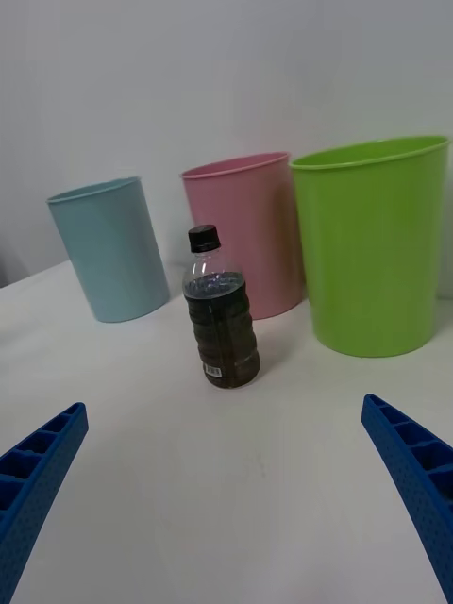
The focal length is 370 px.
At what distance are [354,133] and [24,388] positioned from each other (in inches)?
22.67

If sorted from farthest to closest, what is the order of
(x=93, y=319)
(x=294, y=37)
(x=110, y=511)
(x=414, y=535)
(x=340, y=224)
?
(x=93, y=319), (x=294, y=37), (x=340, y=224), (x=110, y=511), (x=414, y=535)

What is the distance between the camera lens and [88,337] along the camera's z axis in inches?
24.47

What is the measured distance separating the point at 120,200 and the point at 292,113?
0.288 metres

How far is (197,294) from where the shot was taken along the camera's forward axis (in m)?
0.380

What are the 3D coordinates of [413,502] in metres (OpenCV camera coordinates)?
(0.053, 0.055, 0.102)

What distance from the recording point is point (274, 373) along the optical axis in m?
0.441

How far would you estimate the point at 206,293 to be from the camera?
377 mm

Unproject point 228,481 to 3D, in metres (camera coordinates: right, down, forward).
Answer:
(0.005, 0.152, 0.317)

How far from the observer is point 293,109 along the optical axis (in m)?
0.534

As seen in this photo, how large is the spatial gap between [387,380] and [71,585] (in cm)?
33.3

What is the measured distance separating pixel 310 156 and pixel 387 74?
133mm

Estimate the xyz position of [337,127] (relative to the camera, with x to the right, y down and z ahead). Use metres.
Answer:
(0.159, -0.245, 0.510)

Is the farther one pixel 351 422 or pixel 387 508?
pixel 351 422

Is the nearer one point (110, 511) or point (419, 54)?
point (110, 511)

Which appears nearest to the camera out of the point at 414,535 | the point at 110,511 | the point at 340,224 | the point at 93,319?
the point at 414,535

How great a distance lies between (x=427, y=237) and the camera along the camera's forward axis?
1.222ft

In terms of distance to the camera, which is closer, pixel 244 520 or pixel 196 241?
pixel 244 520

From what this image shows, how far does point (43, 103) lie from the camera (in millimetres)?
889

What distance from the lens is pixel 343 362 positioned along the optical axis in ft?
1.418

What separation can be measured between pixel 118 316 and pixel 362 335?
40.9 cm

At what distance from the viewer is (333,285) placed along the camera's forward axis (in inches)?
16.23

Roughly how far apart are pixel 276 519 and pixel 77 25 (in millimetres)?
885
